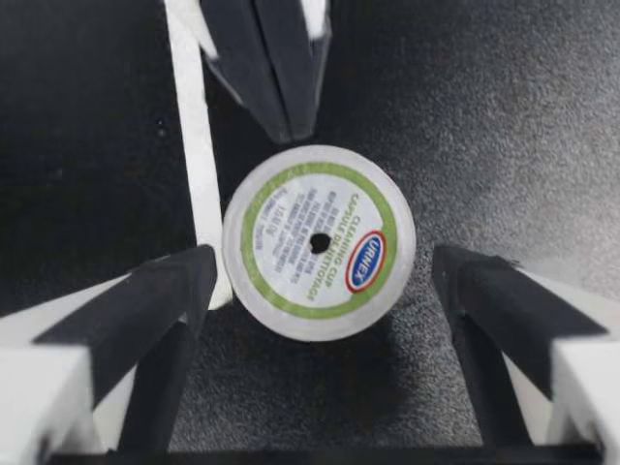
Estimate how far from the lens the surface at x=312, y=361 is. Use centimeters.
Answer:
19.5 cm.
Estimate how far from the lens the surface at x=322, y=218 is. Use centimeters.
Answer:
15.9 cm.
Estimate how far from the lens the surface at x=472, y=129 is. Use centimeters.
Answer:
19.4 cm.
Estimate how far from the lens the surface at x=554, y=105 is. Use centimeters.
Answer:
19.3 cm.
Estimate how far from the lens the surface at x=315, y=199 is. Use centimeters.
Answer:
15.9 cm.
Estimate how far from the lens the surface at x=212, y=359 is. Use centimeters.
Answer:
19.5 cm.
